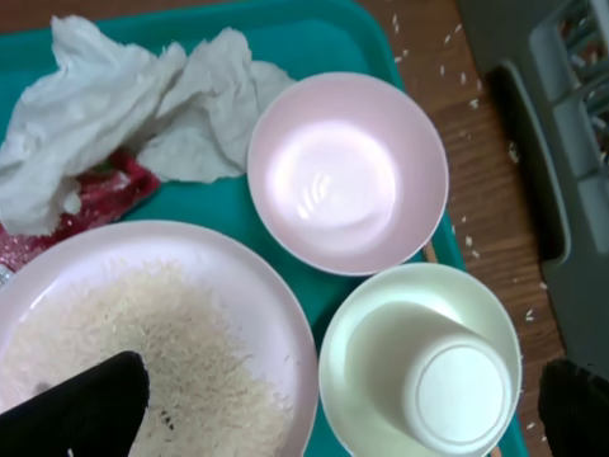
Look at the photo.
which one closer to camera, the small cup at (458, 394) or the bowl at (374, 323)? Pretty sure it's the small cup.
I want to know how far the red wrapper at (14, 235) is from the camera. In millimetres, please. I'd say 213 millimetres.
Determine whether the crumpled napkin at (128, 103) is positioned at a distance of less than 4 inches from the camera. no
